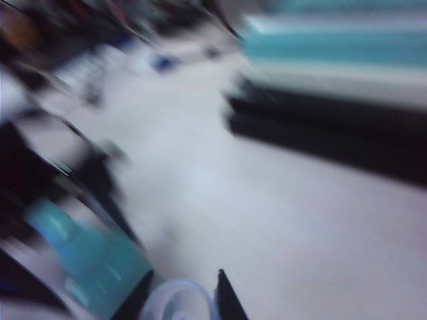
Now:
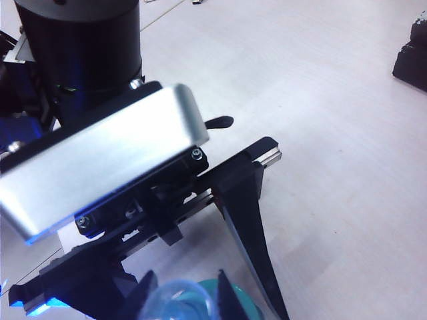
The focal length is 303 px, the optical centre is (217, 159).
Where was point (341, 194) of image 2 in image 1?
[199, 220]
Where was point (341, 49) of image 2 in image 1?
[199, 126]
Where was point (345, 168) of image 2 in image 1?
[202, 202]
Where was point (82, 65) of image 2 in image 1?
moved
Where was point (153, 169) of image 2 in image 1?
moved
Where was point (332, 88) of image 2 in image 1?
[193, 151]
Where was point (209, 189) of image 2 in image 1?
moved
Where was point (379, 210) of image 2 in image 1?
[225, 224]
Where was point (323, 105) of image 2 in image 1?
[187, 163]
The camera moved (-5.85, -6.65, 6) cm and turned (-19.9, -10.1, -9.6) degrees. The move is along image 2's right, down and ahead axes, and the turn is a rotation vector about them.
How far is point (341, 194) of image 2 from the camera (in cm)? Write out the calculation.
Same point in image 1: (199, 220)
Lens distortion: small
Corrected for the turn = (199, 220) rotated by (19.9, 10.1, 9.6) degrees = (252, 115)
Parallax in x = 252 - 341 = -89 px
Pixels from centre = 252 - 217 = 35 px
Depth = (focal length * move right - pixels from centre * move ahead) / parallax = (303 * (-5.85) - 35 * 6) / (-89) = (-1772.55 - 210) / (-89) = -1982.55 / (-89) = 22.3 cm
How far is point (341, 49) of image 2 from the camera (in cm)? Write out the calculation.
Same point in image 1: (199, 126)
Lens distortion: small
Corrected for the turn = (199, 126) rotated by (19.9, 10.1, 9.6) degrees = (270, 12)
Parallax in x = 270 - 341 = -71 px
Pixels from centre = 270 - 217 = 53 px
Depth = (focal length * move right - pixels from centre * move ahead) / parallax = (303 * (-5.85) - 53 * 6) / (-71) = (-1772.55 - 318) / (-71) = -2090.55 / (-71) = 29.4 cm
